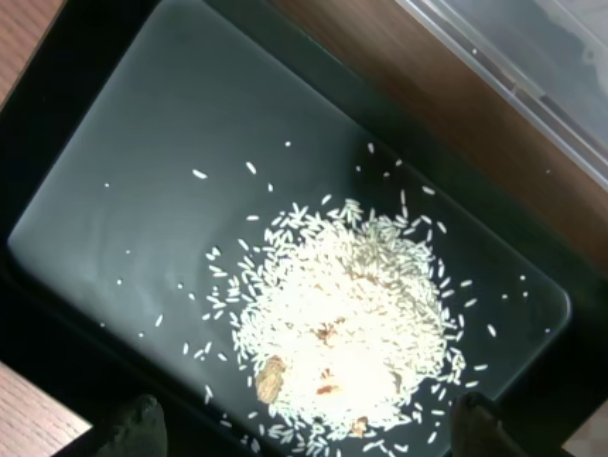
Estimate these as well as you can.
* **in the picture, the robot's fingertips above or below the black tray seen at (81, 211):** below
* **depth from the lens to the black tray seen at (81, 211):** 22.4 centimetres
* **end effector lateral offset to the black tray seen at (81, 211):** 10.8 centimetres to the left
